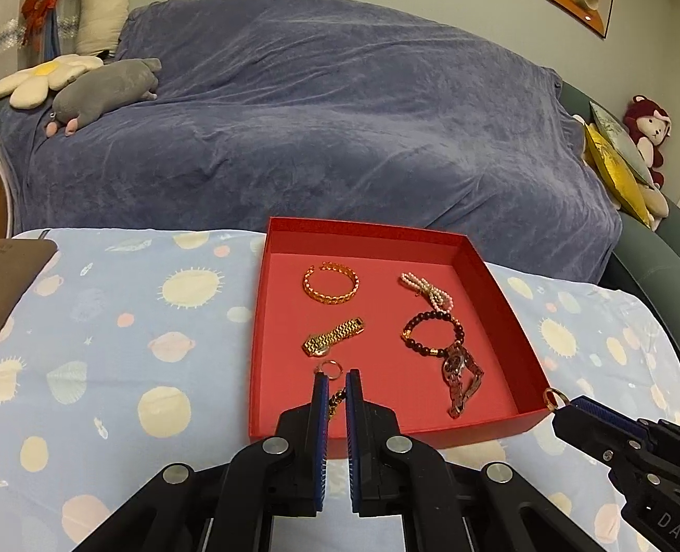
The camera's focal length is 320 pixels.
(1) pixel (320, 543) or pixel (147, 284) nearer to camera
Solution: pixel (320, 543)
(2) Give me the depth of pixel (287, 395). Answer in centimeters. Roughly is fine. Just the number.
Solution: 24
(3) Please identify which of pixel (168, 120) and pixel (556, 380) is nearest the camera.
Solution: pixel (556, 380)
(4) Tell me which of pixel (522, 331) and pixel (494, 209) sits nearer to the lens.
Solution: pixel (522, 331)
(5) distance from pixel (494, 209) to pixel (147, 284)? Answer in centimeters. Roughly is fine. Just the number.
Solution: 85
